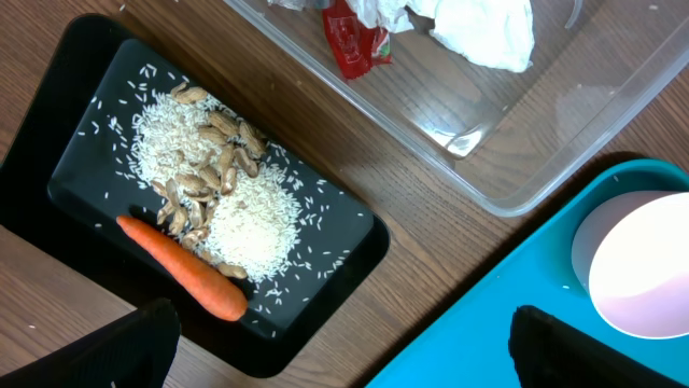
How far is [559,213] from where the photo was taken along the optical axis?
28.4 cm

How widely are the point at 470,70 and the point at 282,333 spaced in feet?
0.94

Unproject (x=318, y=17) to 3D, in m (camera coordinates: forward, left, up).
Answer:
(0.254, 0.020, 0.129)

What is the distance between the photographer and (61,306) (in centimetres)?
34.0

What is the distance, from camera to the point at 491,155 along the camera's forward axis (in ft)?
0.94

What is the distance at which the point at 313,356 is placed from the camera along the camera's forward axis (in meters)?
0.35

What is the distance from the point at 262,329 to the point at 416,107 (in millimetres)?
250

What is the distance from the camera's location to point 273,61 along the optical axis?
27.0cm

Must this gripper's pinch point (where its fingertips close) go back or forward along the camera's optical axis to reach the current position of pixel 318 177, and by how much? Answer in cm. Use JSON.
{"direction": "forward", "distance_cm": 19.7}

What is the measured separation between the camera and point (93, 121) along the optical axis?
282 millimetres

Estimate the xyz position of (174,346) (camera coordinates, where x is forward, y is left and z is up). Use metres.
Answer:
(0.095, 0.047, -0.041)

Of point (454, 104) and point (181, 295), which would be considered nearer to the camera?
point (454, 104)

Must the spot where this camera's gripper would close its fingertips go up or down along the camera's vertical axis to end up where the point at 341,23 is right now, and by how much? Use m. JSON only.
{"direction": "up", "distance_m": 0.147}

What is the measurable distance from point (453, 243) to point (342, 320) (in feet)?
0.42

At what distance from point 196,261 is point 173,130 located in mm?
113

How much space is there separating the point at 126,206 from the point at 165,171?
5.3 centimetres

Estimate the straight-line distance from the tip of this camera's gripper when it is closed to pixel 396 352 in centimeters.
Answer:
28.3

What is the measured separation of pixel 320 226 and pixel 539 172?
0.17 metres

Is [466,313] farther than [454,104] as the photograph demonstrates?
Yes

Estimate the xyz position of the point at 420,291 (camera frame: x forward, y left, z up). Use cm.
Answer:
(32.5, -6.9, -9.0)

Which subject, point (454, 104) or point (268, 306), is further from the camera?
point (268, 306)

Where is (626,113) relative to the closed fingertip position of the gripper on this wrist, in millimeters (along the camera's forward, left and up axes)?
(83, -145, 75)

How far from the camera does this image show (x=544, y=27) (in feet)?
0.84

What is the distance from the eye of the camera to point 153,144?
0.28m

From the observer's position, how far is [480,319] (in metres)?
0.33
